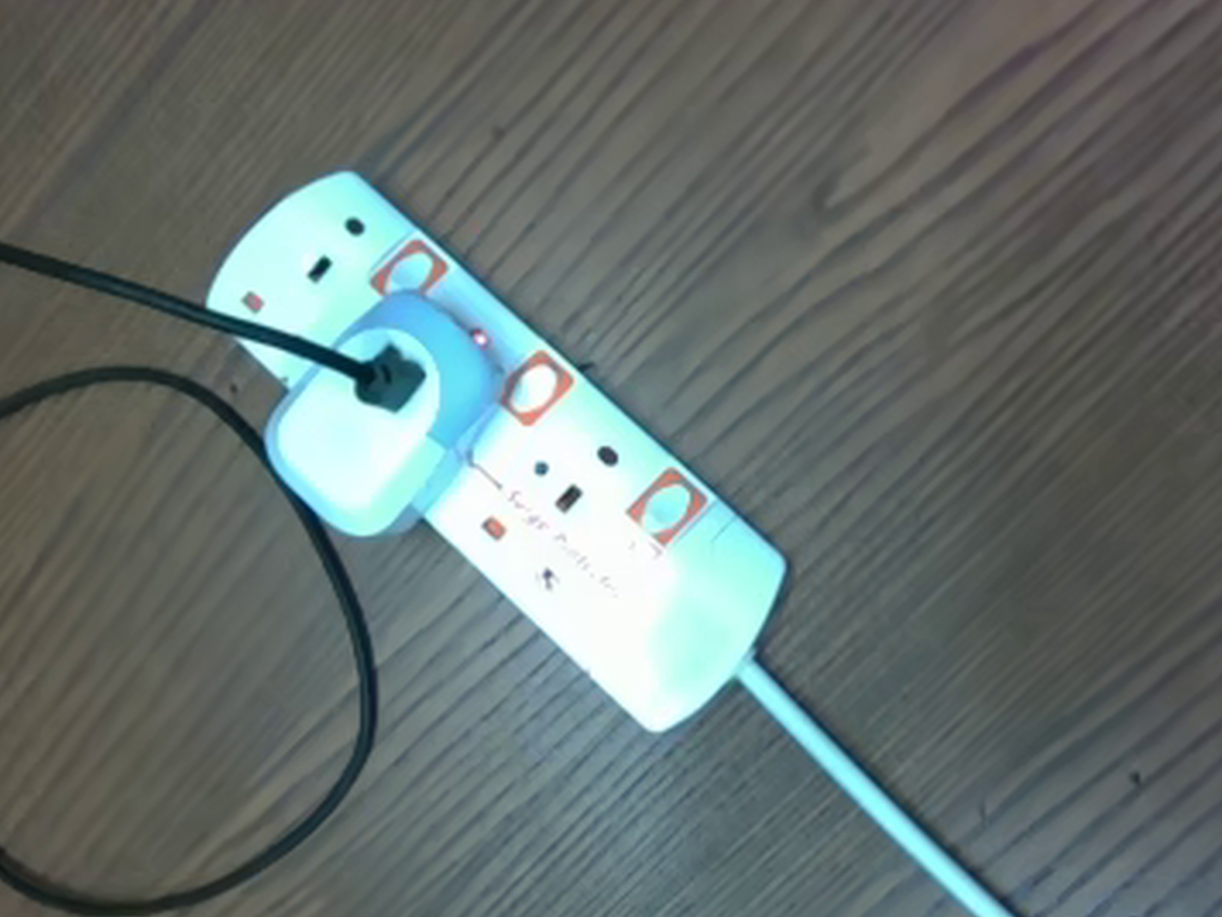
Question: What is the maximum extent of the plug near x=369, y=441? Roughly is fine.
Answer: 67 mm

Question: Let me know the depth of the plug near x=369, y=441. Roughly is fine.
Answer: 318 mm

